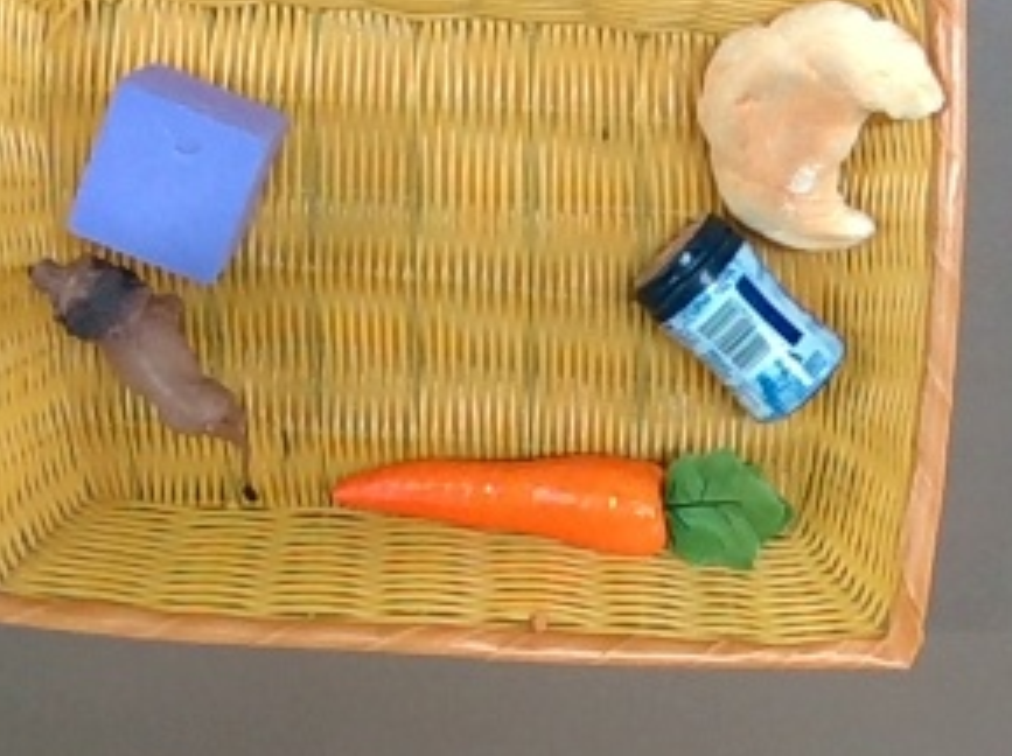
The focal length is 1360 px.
Query: Would the purple cube seen at (187,148) take up more room on the table than the brown basket seen at (481,71)?
Result: no
Query: Viewed in portrait after an anticlockwise quarter-turn, does the purple cube seen at (187,148) lie toward the top or bottom?
Result: bottom
Query: In a horizontally flipped print of this photo, which half, right or left, should you tell a friend to check for the purple cube seen at (187,148)?
Result: right
